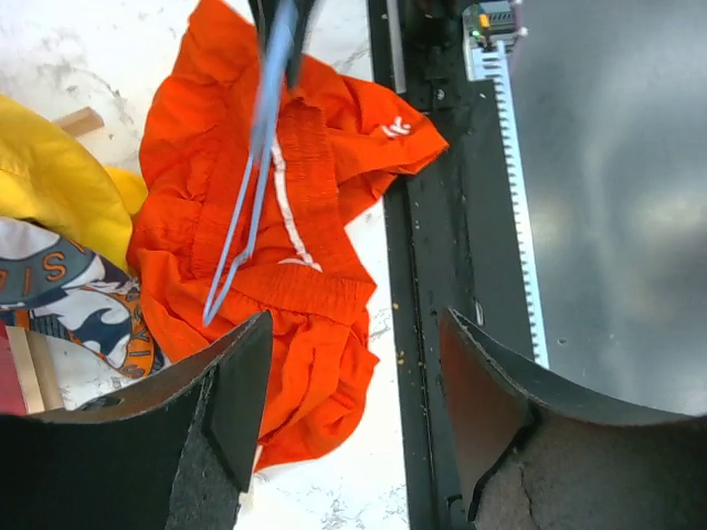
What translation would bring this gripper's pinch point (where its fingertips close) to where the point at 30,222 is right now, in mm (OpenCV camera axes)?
(-218, -48, 136)

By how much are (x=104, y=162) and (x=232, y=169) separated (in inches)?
6.91

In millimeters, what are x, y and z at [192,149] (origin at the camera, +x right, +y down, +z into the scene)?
(-172, -120, 443)

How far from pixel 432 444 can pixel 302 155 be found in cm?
31.9

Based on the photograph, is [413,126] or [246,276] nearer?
[246,276]

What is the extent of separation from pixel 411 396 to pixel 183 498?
396 millimetres

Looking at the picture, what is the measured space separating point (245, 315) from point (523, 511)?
1.125 feet

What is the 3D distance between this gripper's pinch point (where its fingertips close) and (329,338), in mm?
257

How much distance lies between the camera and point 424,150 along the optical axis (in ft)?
1.508

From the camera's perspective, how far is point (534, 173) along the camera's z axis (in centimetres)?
47.5

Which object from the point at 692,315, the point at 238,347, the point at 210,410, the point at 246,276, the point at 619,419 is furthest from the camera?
the point at 692,315

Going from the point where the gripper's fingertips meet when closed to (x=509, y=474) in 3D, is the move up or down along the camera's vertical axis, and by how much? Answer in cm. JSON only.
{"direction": "down", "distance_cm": 2.0}

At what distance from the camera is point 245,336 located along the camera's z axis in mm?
117

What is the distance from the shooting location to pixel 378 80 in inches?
19.63

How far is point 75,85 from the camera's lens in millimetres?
511

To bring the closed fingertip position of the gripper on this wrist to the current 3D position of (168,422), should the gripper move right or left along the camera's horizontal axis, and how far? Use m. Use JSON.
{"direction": "left", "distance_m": 0.029}

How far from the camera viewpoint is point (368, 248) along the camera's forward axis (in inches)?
18.56

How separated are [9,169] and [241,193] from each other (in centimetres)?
19.6

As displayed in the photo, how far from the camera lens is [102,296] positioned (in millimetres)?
400

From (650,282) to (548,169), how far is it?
0.525 feet

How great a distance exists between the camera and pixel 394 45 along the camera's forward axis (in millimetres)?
503

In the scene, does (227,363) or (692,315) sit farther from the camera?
(692,315)

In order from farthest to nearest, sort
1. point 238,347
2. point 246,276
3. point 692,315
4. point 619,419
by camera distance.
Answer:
point 692,315
point 246,276
point 238,347
point 619,419

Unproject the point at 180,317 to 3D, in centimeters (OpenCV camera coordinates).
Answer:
(-16.5, 4.7, 39.7)

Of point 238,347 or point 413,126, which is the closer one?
point 238,347

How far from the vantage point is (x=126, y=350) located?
0.419m

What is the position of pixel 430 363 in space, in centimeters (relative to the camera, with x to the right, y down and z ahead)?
(7.3, 10.1, 45.1)
